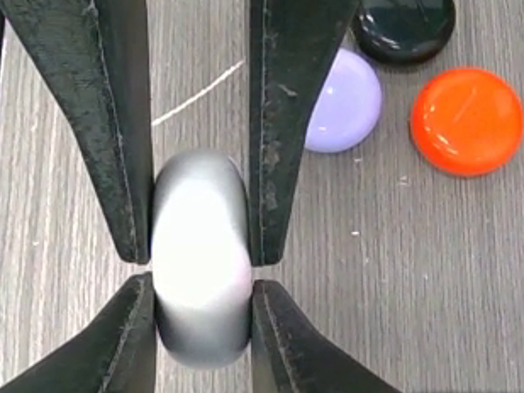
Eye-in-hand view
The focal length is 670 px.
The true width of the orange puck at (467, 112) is 0.048 m.
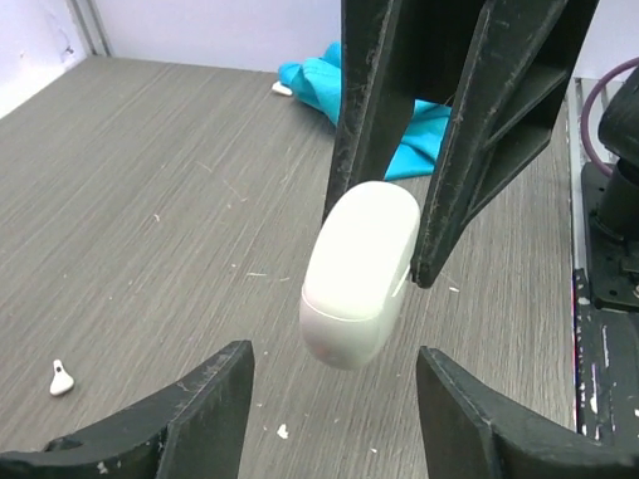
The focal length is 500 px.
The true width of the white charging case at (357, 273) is 0.024 m.
